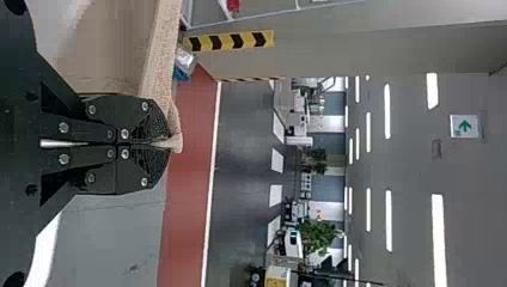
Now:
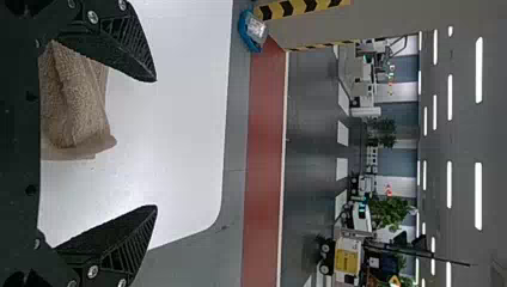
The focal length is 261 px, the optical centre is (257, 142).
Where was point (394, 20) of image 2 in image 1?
[312, 65]
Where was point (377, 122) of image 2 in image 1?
[310, 150]
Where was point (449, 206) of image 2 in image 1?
[368, 230]
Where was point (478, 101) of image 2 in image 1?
[388, 136]
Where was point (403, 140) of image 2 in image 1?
[333, 168]
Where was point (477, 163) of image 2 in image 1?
[387, 191]
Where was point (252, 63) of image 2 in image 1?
[179, 92]
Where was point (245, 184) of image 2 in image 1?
[164, 217]
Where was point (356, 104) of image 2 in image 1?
[291, 133]
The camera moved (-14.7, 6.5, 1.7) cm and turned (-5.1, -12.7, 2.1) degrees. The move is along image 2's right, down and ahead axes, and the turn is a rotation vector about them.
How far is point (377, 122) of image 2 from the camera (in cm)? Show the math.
Match in image 1: (310, 150)
Lens distortion: small
With the camera's turn undone = (310, 150) rotated by (5.1, 12.7, -2.1) degrees = (374, 123)
Parallax in x = 374 - 377 = -3 px, too small to triangulate
Estimated depth ≈ 1416.9 cm
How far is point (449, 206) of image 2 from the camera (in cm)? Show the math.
Match in image 1: (368, 230)
Lens distortion: small
With the camera's turn undone = (368, 230) rotated by (5.1, 12.7, -2.1) degrees = (444, 209)
Parallax in x = 444 - 449 = -5 px, too small to triangulate
Estimated depth ≈ 707.2 cm
